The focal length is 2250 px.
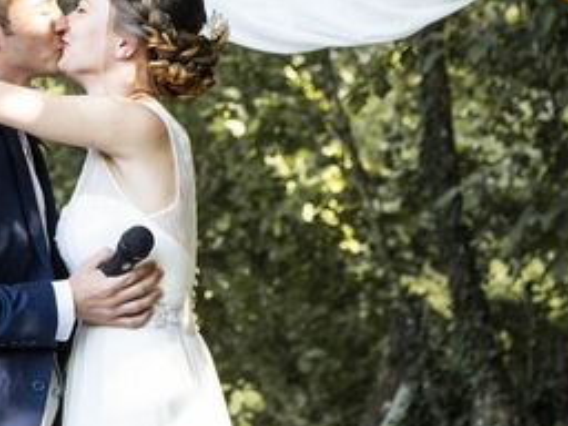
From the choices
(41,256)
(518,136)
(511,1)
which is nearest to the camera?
(41,256)

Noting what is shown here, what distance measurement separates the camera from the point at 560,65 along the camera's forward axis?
769cm

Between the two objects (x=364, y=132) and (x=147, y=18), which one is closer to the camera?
(x=147, y=18)

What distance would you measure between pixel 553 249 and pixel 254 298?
10.7 feet

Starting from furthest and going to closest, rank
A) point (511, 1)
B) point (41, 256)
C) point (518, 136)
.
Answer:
point (518, 136) → point (511, 1) → point (41, 256)

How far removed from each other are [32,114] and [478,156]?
23.3 ft

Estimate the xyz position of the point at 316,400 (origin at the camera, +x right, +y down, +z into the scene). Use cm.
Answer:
(17, 96, 1160)

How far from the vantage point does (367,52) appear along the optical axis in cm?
1110

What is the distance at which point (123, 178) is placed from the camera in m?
4.42

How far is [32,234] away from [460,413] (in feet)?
20.9

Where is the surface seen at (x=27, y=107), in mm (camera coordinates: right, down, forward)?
(-485, -199, 4253)

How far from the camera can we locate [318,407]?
11566mm

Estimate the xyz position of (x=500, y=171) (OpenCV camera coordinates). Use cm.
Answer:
(100, -19, 1037)

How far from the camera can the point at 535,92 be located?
10.3m

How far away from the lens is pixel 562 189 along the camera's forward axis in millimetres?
8610

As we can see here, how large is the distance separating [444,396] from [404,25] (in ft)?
18.5

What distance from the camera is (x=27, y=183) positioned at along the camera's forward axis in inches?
172

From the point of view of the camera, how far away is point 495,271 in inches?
464

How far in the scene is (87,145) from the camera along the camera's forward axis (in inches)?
171

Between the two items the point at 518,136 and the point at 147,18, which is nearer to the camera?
the point at 147,18

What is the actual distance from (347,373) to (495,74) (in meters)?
2.59

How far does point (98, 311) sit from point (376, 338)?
7.56 meters

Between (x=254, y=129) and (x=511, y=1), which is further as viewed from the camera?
(x=254, y=129)
